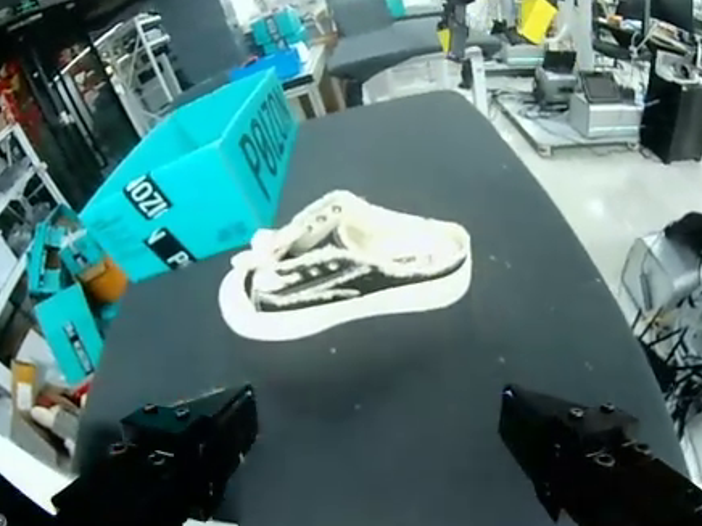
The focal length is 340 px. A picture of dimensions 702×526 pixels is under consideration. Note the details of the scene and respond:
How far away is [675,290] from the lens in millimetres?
622

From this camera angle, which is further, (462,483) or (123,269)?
(123,269)

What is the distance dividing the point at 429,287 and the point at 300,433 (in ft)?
0.570

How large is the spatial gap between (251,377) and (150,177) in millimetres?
279

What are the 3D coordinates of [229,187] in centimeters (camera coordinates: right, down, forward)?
(-15.2, -9.4, 39.7)

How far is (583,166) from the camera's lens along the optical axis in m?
1.501

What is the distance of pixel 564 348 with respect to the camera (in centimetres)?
24.5

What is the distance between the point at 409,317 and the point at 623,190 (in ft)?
5.628

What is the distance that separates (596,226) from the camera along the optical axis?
1211 millimetres

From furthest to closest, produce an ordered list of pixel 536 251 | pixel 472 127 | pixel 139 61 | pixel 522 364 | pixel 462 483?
pixel 139 61, pixel 472 127, pixel 536 251, pixel 522 364, pixel 462 483

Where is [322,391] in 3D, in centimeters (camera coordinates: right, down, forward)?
(-2.7, 11.4, 28.8)

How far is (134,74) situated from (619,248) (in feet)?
15.559

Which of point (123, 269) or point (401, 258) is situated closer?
point (401, 258)

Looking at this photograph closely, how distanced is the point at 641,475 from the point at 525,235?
0.340m

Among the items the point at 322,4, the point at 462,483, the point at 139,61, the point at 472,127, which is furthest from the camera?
the point at 322,4

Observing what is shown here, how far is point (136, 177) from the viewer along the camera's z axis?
1.786ft

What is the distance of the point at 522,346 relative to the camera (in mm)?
260

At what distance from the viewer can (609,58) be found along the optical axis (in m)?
1.989

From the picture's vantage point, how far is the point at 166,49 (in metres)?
2.835

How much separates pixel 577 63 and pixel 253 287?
240.4 centimetres

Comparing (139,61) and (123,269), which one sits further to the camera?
(139,61)

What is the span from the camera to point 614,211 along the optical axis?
1235 mm

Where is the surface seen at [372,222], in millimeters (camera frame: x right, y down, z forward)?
(21, -38, 323)
